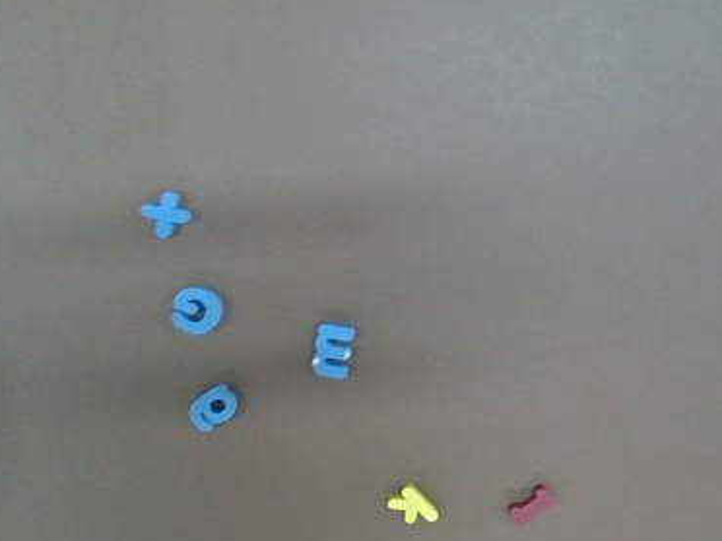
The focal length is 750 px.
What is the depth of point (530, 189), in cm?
48.8
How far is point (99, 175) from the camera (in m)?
0.48
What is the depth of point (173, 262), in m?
0.50
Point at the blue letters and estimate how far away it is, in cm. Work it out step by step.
Pixel: (198, 311)
Edge pixels: (173, 310), (224, 310)
Apparent size = 224 - 173 = 51 px
Actual size ≈ 3.4 cm
Distance = focal length × actual size / apparent size = 750 × 3.4 / 51 = 50.0 cm
